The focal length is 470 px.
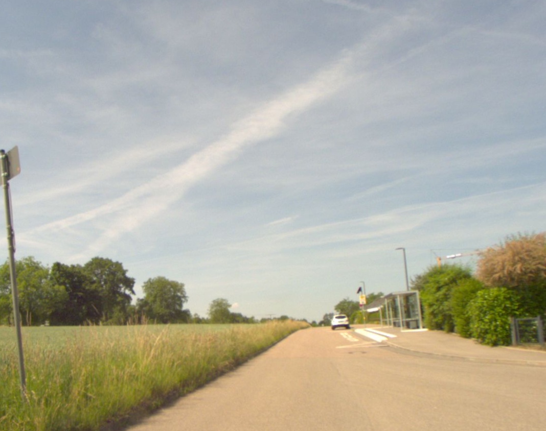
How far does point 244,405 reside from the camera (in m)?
8.65

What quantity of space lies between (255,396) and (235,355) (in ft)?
20.3

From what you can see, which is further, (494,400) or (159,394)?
(494,400)

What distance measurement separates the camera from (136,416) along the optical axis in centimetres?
663

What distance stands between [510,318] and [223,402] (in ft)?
49.6

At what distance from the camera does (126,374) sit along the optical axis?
300 inches

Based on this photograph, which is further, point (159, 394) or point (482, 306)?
point (482, 306)

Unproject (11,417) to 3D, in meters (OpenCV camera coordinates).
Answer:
(-2.87, 2.16, 4.34)

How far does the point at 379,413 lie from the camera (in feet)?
26.6

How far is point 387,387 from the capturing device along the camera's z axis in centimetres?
1149

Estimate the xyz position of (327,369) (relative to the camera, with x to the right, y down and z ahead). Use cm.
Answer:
(168, 495, 1523)

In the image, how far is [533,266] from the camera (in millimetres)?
20091

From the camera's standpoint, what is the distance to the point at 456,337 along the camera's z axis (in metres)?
25.3

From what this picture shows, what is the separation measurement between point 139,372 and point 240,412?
1978 mm

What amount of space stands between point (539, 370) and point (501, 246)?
6337 mm

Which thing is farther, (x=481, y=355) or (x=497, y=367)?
(x=481, y=355)

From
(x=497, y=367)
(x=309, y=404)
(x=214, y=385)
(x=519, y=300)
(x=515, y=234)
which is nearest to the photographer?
(x=309, y=404)

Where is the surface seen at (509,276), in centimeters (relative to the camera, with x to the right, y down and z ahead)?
(864, 257, 2053)

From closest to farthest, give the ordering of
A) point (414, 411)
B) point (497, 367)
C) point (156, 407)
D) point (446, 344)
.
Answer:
point (156, 407), point (414, 411), point (497, 367), point (446, 344)

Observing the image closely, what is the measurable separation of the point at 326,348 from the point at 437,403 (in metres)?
15.7

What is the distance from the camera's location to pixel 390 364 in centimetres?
1706

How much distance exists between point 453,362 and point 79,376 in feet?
48.8

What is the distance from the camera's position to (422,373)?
14423 millimetres
